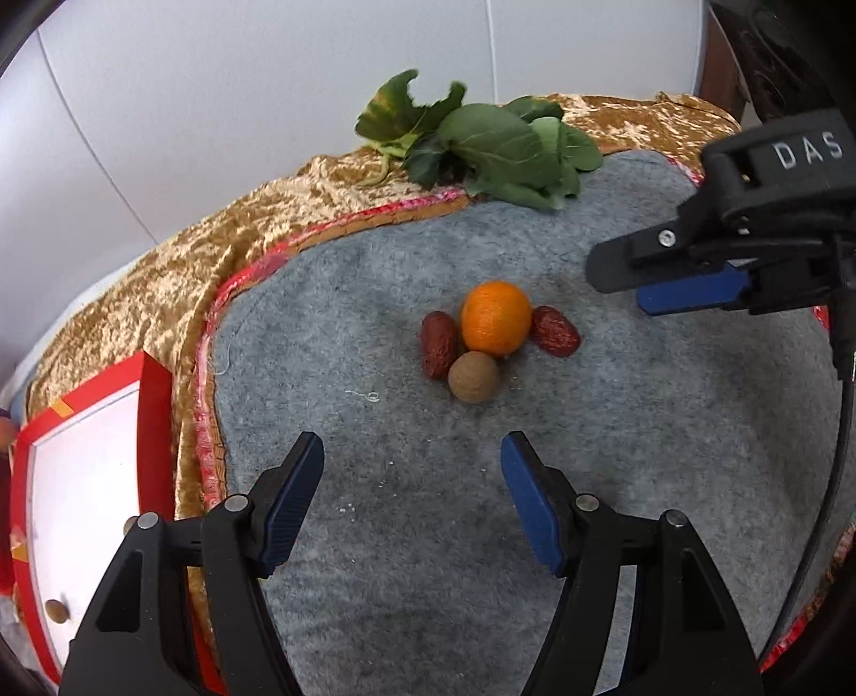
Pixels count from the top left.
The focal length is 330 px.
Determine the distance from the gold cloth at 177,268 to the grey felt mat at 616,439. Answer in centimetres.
Just about 32.0 cm.

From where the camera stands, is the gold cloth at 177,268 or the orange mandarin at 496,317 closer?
The closer one is the orange mandarin.

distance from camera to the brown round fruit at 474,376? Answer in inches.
That's 5.3 in.

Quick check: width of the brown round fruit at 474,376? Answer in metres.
0.021 m or so.

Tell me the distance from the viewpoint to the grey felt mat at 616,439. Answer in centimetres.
Roughly 11.8 cm from the viewpoint.

